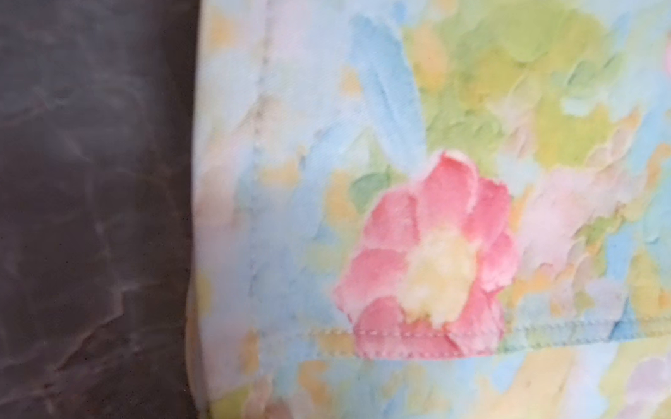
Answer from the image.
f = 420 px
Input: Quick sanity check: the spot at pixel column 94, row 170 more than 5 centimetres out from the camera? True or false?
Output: true
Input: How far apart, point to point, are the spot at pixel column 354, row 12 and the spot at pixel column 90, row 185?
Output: I'd say 6.1 centimetres.
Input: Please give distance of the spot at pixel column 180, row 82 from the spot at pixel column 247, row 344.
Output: That's roughly 5.2 centimetres.
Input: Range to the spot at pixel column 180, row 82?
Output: Somewhere near 8.4 centimetres.
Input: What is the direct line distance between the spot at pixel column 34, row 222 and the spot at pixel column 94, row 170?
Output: approx 1.4 centimetres
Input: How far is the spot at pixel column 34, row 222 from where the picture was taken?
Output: Roughly 7.4 centimetres.
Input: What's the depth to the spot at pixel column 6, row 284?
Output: Approximately 7.2 centimetres.
